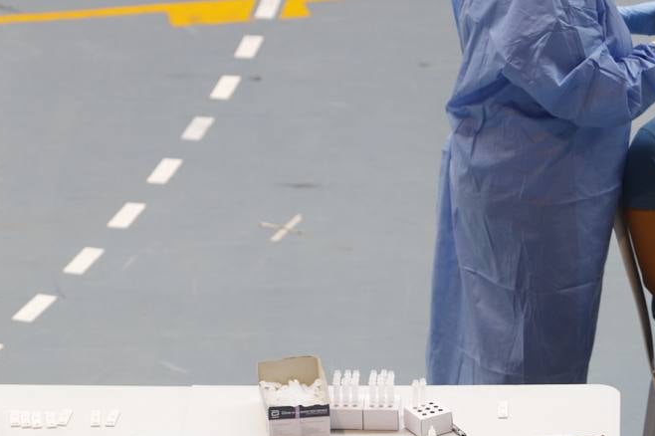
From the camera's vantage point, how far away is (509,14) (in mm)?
8396

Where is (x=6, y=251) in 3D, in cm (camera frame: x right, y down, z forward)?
(-114, 12, 1196)

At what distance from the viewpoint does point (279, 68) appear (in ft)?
45.8

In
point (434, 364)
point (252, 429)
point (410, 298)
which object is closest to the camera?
point (252, 429)

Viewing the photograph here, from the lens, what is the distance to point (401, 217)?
40.2ft

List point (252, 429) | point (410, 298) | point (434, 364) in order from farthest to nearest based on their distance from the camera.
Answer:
point (410, 298)
point (434, 364)
point (252, 429)

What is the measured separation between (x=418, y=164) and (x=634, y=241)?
400 centimetres

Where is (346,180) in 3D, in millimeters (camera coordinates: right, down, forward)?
(73, -141, 12643)

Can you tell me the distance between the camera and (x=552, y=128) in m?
8.59

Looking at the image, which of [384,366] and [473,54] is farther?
[384,366]

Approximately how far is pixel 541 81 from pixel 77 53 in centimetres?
605

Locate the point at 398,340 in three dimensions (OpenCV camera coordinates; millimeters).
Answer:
(234, 405, 11007)

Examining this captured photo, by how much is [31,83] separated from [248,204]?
1732 millimetres

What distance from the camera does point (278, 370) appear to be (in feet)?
26.1

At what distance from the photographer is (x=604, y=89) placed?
326 inches

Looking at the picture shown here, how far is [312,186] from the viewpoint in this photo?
12591 millimetres

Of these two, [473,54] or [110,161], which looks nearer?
[473,54]

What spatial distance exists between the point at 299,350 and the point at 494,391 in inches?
112

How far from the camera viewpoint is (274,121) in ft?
43.7

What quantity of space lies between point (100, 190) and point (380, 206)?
1071 millimetres

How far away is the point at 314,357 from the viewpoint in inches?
314

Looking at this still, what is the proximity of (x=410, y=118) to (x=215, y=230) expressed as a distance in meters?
1.45
